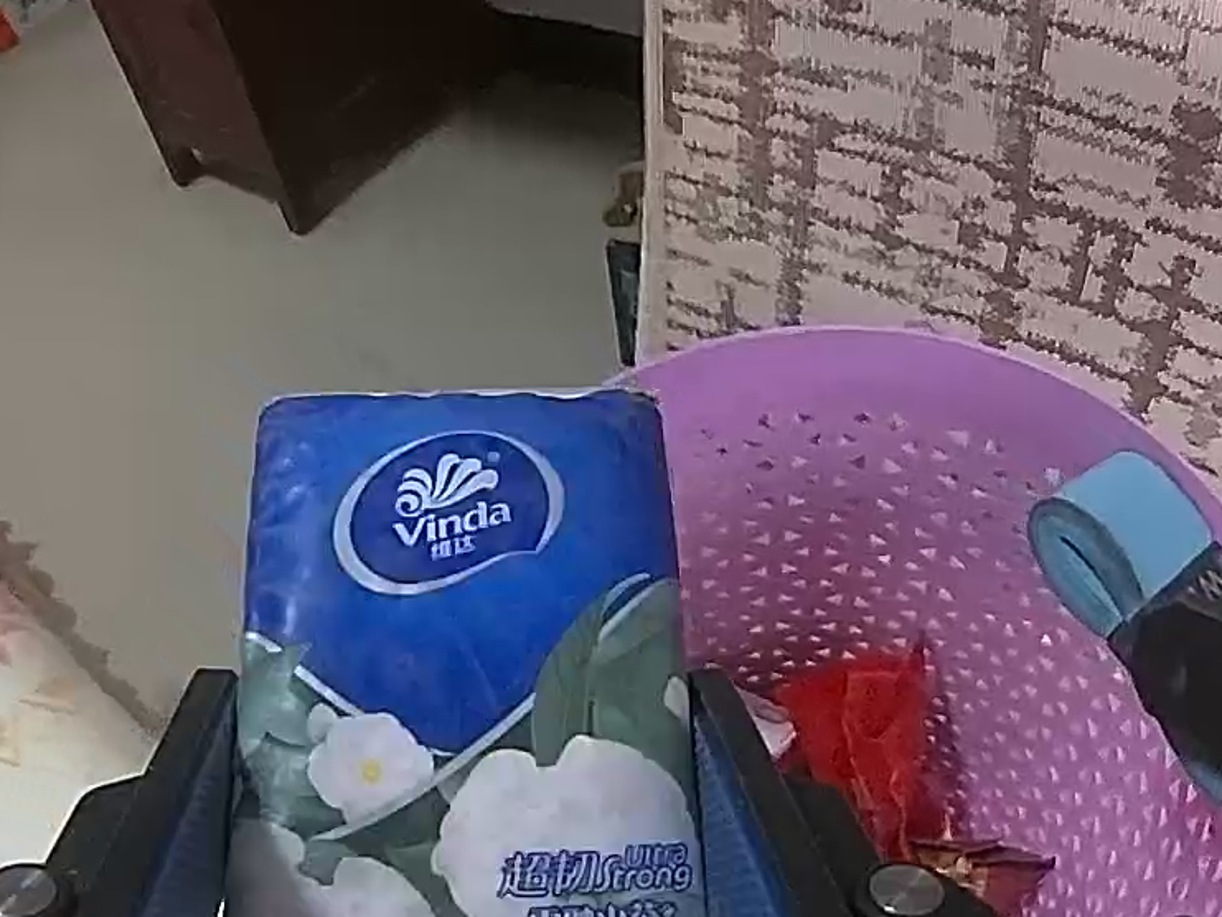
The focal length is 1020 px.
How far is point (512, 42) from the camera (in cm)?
177.6
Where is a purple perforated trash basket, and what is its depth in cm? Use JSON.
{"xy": [860, 484], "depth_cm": 29.2}
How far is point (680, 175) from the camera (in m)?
0.49
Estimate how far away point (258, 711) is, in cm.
10.6
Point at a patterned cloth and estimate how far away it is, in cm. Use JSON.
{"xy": [1161, 96], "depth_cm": 30.9}
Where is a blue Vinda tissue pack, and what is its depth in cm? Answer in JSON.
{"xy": [465, 706], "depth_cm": 10.5}
